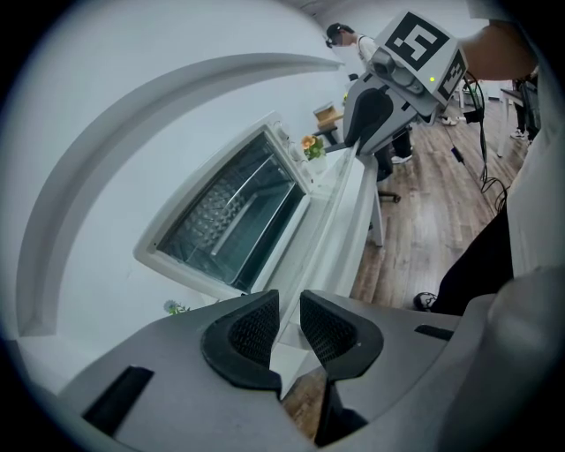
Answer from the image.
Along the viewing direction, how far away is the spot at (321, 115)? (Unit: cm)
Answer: 120.1 cm
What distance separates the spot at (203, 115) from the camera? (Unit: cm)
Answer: 50.0 cm
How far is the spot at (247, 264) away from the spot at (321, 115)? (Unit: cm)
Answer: 166.8 cm
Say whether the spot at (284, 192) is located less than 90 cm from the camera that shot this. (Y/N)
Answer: Y
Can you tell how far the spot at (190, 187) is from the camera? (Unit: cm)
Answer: 17.4 cm
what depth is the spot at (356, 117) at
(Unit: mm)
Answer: 148 mm
